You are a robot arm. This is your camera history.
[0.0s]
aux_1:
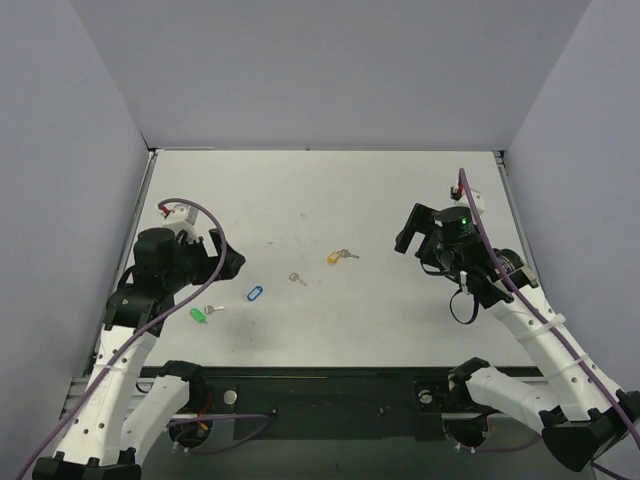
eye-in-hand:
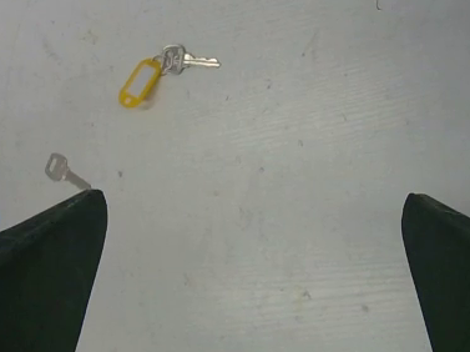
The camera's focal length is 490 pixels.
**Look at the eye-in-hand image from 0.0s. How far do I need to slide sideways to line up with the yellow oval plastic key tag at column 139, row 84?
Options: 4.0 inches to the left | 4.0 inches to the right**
4.0 inches to the left

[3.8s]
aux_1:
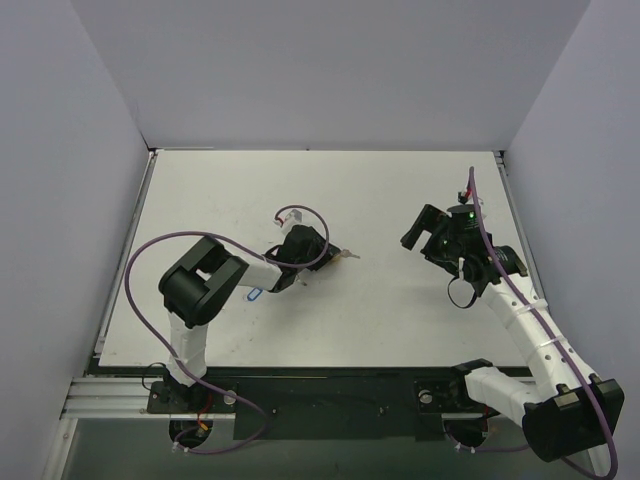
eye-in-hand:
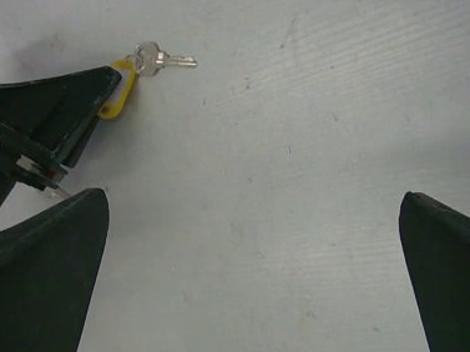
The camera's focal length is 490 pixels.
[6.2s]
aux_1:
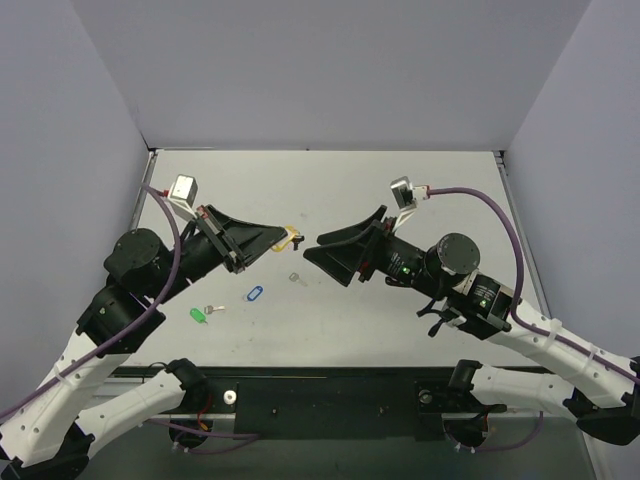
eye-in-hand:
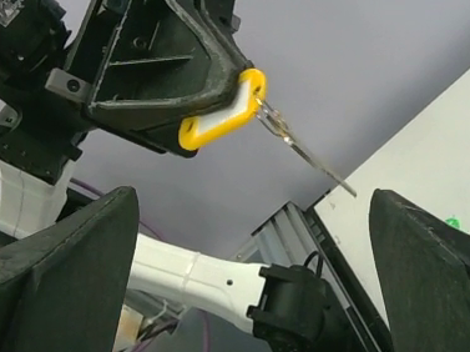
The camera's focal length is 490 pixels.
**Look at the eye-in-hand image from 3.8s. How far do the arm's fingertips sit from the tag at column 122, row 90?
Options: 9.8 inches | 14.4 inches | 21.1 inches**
9.8 inches

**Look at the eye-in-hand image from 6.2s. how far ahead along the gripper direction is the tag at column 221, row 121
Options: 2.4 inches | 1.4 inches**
1.4 inches

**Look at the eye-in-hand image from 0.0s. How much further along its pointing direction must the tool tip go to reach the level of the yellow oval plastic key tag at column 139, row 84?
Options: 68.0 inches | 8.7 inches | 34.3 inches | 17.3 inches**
8.7 inches

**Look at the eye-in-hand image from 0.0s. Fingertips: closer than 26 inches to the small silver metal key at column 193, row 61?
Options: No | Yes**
Yes

